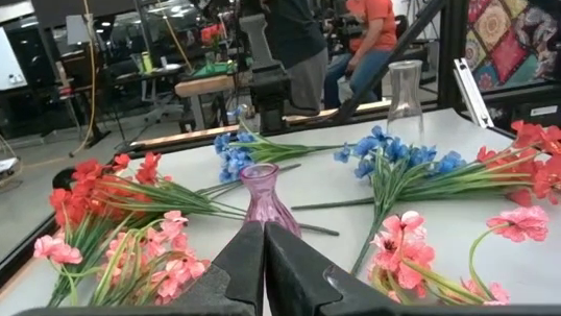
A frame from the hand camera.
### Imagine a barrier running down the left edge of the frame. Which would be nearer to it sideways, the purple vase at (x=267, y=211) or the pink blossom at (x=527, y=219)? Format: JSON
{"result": "the purple vase"}

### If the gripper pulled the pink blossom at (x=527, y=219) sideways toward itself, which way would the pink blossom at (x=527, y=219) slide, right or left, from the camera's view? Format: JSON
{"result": "left"}

